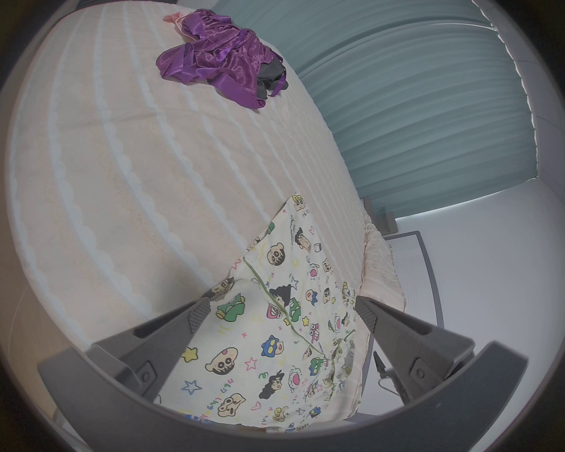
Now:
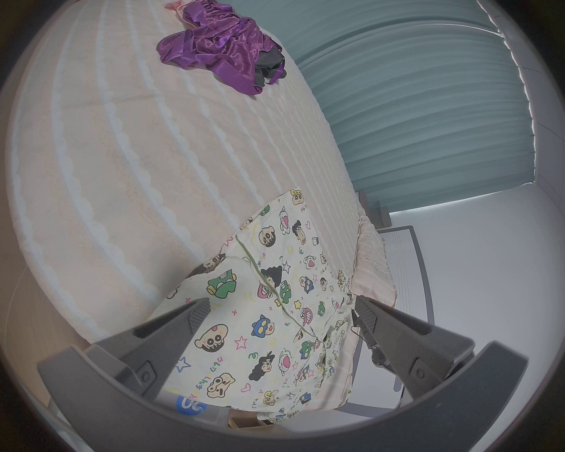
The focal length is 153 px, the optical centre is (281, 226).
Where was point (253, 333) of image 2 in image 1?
[263, 353]
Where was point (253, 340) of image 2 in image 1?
[263, 360]
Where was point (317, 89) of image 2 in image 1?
[318, 97]
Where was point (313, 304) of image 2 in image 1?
[320, 318]
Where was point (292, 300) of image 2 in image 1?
[300, 318]
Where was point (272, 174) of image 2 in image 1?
[278, 190]
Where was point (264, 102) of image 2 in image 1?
[267, 115]
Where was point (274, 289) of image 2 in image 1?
[284, 308]
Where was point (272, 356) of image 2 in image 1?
[282, 374]
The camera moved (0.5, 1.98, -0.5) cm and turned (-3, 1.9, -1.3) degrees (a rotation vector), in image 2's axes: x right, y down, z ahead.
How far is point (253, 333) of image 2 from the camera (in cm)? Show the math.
Same point in image 1: (263, 353)
Lens distortion: too large to triangulate
Depth ~ 21.8 cm
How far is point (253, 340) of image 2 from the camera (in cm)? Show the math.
Same point in image 1: (263, 360)
Lens distortion: too large to triangulate
Depth ~ 21.3 cm
